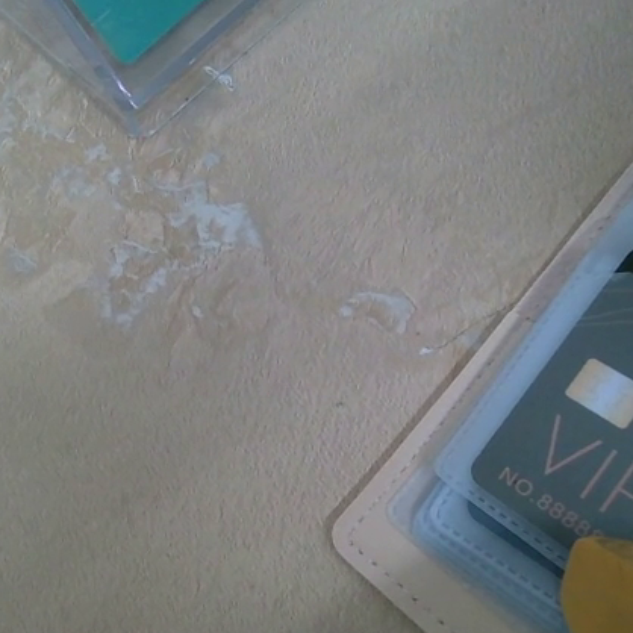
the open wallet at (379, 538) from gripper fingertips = 2.7 centimeters
